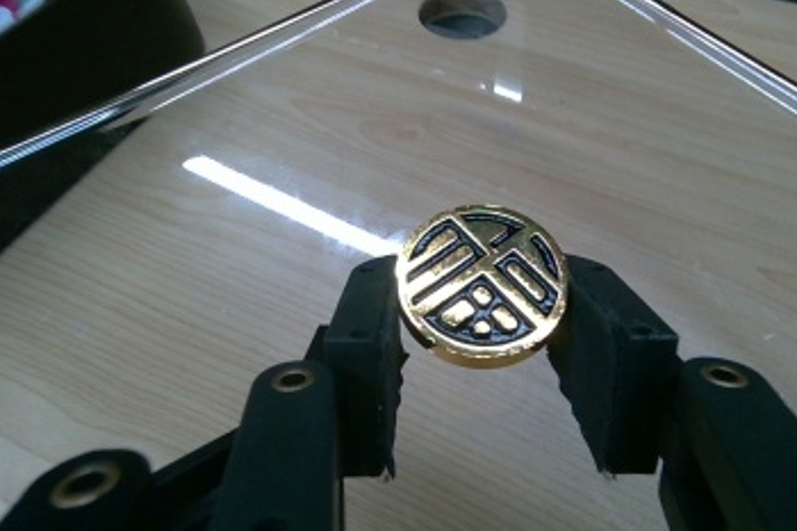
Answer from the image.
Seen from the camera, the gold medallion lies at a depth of 0.090 m.
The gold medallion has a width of 0.030 m.
